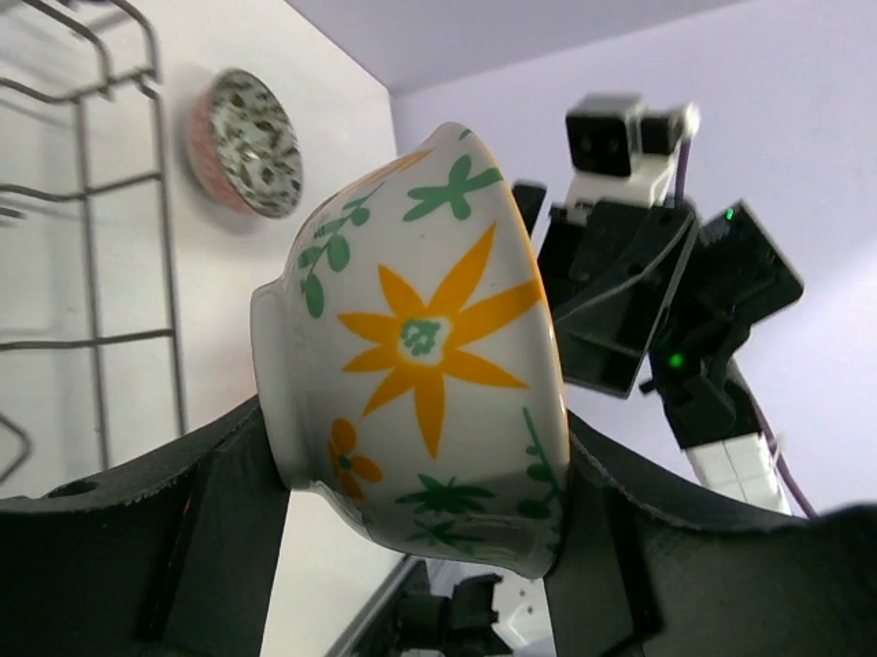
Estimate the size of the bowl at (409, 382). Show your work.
Real size ≈ 8.3 cm
Edge pixels: (371, 174), (442, 557)
Size in the image = √((442 - 371)² + (557 - 174)²) = 390 px
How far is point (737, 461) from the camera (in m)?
0.392
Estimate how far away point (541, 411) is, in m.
0.093
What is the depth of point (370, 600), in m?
0.636
